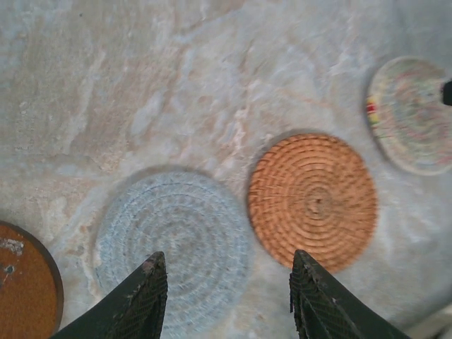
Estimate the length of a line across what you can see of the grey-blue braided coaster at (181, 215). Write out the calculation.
Real span ≈ 10.6 cm
Edges: (114, 201), (239, 297)
Span in pixels = √((239 - 114)² + (297 - 201)²) = 158 px
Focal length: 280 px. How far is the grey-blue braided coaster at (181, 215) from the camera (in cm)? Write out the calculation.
Depth = focal length · real span / span in pixels = 280 · 10.6 / 158 = 18.8 cm
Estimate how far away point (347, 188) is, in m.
0.216
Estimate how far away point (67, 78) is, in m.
0.190
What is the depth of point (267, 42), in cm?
22.6
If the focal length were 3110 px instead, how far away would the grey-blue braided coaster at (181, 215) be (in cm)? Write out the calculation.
Depth = focal length · real span / span in pixels = 3110 · 10.6 / 158 = 208.6 cm
